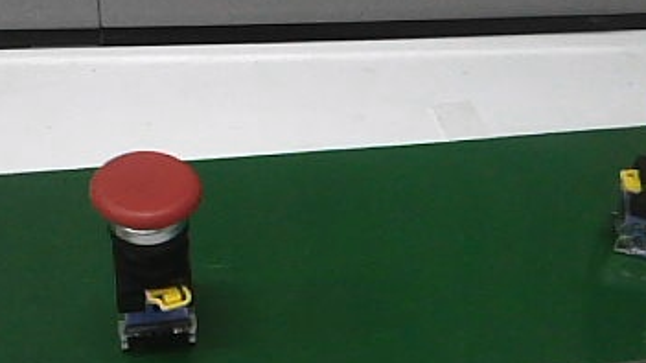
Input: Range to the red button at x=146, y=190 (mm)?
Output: 317 mm
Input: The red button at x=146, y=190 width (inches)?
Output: 1.5 in
